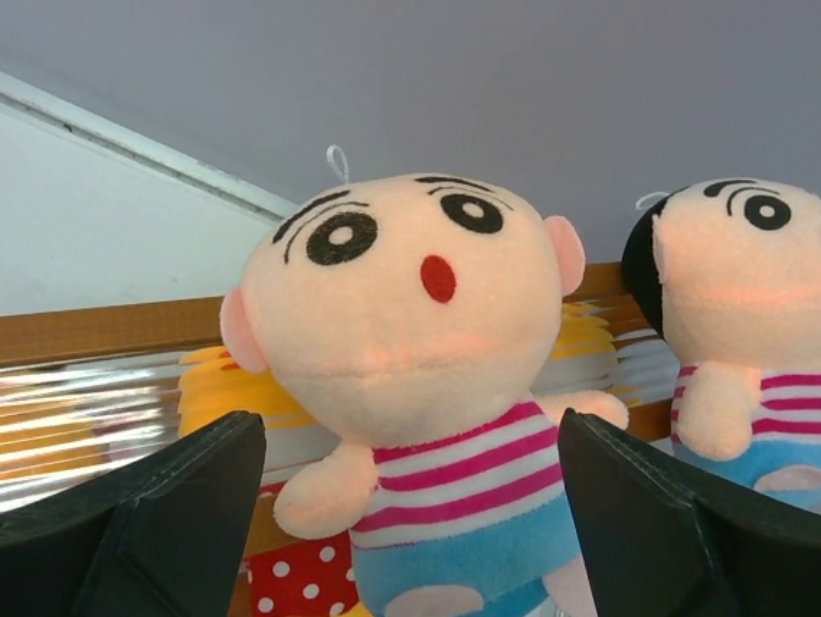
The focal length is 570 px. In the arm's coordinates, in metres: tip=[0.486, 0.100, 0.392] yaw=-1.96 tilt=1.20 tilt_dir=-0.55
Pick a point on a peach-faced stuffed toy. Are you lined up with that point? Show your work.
Peach-faced stuffed toy: at (401, 303)
Spot straight below the gripper: (362, 433)
Offset right in the image: about 0.003 m
Offset up in the image: about 0.035 m
Image right, in the arm's axes = (cos(yaw), sin(yaw)) = (cos(-1.96), sin(-1.96)) = (-0.379, -0.925)
Image up, in the arm's axes = (-sin(yaw), cos(yaw)) = (0.925, -0.379)
Move = offset right * image right + offset up * image up = 0.003 * (-0.379, -0.925) + 0.035 * (0.925, -0.379) = (0.031, -0.016) m
Target = tip + move = (0.486, 0.100) + (0.031, -0.016) = (0.517, 0.084) m
Distance to move = sqrt(0.031^2 + (-0.016)^2) = 0.035 m
Lined up (within 0.02 m)? 0.035 >= 0.02, so no
